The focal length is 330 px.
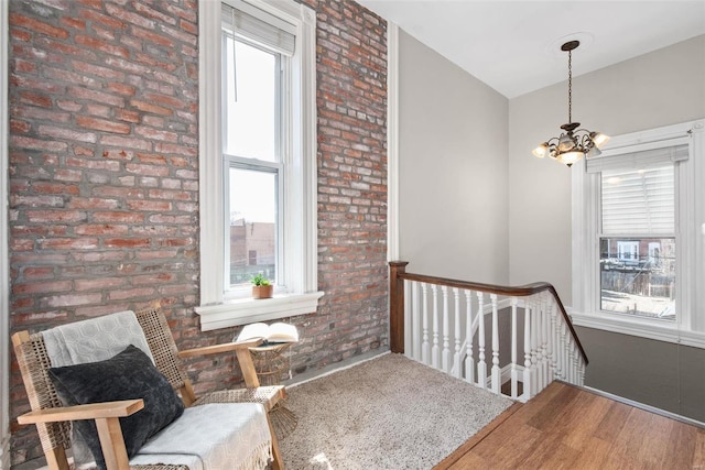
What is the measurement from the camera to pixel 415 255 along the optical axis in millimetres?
3355

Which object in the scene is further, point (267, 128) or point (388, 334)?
point (388, 334)

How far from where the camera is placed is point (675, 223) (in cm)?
341

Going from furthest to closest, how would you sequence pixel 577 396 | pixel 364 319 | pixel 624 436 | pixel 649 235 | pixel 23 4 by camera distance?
pixel 649 235
pixel 364 319
pixel 577 396
pixel 624 436
pixel 23 4

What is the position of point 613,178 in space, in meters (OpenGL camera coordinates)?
(3.01, 0.65, -3.86)

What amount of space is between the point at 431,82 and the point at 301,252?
7.73 feet

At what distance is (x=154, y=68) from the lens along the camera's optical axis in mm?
1876

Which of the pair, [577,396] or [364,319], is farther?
[364,319]

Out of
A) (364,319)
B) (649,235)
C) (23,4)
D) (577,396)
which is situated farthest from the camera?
(649,235)

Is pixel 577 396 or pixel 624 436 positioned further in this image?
pixel 577 396

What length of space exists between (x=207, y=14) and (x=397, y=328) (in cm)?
272

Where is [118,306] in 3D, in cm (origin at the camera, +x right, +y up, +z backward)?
(-124, -38, -178)

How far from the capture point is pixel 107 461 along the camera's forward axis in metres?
1.07

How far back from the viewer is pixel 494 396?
2.26m

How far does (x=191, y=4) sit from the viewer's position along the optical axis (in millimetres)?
1996

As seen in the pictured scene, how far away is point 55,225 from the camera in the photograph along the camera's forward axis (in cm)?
161

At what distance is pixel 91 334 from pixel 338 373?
168 centimetres

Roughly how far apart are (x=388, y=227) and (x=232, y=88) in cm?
168

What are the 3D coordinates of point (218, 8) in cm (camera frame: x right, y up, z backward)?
(-83, 141, -207)

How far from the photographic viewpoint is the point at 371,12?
2.96m

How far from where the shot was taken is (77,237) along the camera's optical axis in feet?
5.45

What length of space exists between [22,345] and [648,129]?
16.8ft

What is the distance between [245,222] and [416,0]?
232cm
